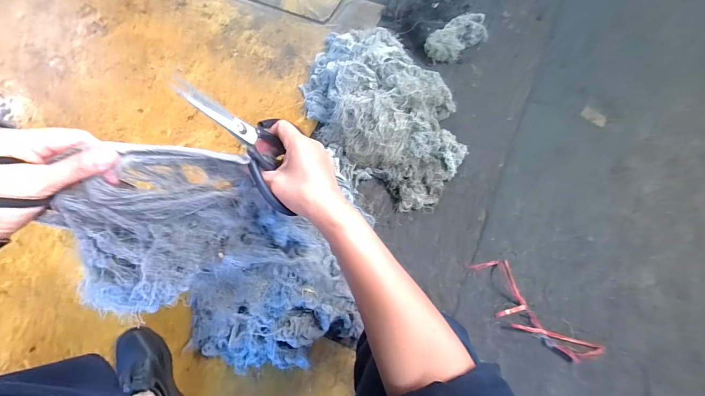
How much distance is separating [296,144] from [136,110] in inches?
38.43

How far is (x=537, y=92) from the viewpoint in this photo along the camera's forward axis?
1172 mm

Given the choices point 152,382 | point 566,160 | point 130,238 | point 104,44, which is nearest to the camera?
point 130,238

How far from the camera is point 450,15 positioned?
1.223 metres

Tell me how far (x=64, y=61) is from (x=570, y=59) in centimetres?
178.8

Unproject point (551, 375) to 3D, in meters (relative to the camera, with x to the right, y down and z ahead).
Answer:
(0.454, 0.406, 0.773)

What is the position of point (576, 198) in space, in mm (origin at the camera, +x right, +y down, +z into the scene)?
(661, 2, 1000)

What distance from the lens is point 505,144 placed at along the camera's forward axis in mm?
1047

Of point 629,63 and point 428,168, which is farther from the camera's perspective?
point 629,63

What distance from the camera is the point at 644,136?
3.738 ft

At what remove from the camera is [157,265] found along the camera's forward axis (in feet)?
1.194

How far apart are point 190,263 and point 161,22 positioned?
122.5cm

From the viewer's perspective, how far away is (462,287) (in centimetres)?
86.2

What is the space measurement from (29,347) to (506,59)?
1.636 metres

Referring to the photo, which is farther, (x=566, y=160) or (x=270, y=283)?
(x=566, y=160)

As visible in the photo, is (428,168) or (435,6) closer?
(428,168)

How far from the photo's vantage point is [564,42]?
4.201ft

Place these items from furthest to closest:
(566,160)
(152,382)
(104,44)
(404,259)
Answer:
1. (104,44)
2. (566,160)
3. (404,259)
4. (152,382)

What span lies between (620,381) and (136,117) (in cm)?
149.1

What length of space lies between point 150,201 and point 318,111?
2.554ft

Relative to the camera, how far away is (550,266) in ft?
2.934

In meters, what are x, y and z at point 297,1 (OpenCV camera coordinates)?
(-0.212, -0.759, 1.310)

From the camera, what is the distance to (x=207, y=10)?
4.182 ft
